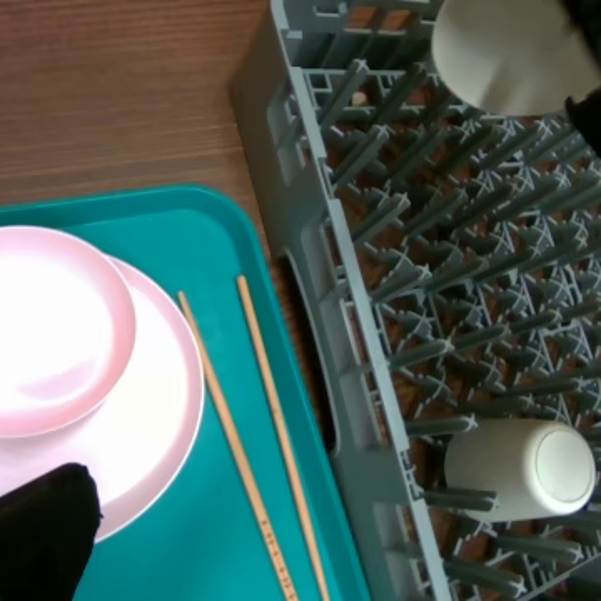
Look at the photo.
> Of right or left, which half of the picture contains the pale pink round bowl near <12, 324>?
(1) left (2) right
(1) left
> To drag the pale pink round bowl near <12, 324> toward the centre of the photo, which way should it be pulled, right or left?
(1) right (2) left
(1) right
